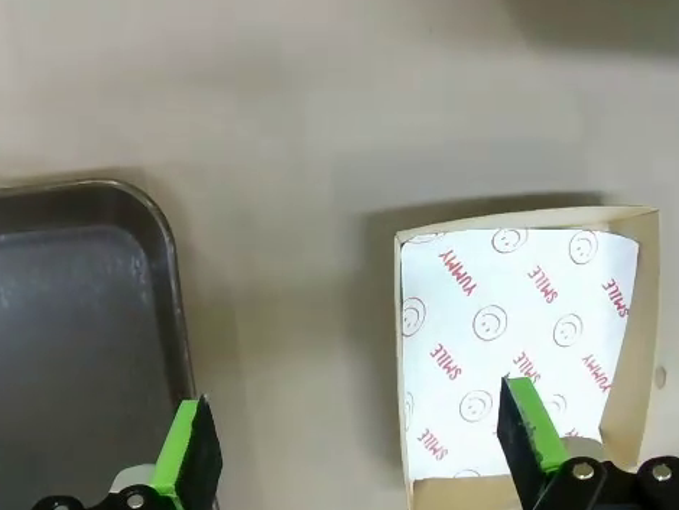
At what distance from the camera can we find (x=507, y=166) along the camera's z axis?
233 mm

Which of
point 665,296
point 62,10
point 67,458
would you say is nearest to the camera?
point 62,10

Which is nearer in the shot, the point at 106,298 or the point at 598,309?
the point at 106,298

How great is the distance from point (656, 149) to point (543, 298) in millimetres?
103

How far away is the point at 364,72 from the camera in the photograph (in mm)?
221

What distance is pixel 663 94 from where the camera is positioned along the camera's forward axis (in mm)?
237

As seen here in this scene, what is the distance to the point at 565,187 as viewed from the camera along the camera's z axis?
0.238 meters

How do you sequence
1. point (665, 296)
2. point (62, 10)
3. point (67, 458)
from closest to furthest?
point (62, 10), point (67, 458), point (665, 296)

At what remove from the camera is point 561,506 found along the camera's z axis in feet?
0.270

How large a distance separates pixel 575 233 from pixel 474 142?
6.9 centimetres

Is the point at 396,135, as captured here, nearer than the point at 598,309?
Yes

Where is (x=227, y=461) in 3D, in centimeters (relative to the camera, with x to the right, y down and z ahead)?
(-5.5, 10.2, 24.2)

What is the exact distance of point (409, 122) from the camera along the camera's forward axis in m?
0.226

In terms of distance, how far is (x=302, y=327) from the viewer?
0.235 meters

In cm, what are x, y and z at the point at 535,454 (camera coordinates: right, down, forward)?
(4.2, 4.4, 10.3)

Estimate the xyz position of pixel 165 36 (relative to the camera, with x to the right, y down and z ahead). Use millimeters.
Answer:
(-78, -96, 209)

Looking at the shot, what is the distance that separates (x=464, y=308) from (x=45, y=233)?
198 millimetres

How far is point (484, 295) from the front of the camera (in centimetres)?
24.2

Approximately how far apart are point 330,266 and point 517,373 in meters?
0.110

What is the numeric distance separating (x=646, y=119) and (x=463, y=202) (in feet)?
0.381

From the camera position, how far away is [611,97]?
23.4 centimetres

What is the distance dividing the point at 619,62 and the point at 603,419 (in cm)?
19.5
